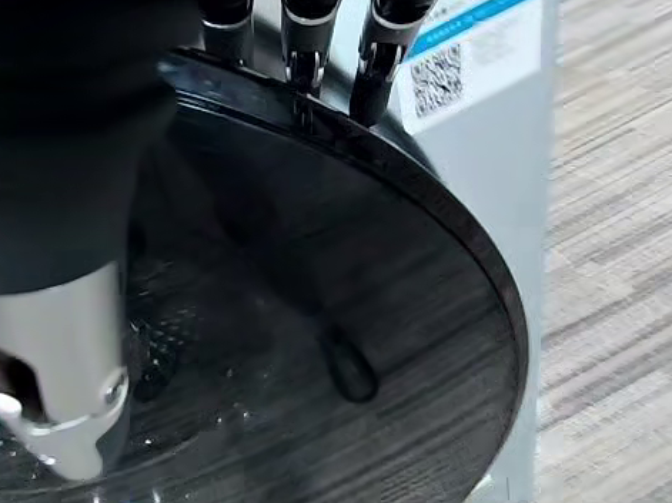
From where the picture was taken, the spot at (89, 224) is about 6.5 cm away.
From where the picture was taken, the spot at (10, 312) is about 6.5 cm away.
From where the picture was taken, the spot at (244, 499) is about 26.3 cm away.
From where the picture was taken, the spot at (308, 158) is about 16.2 cm away.
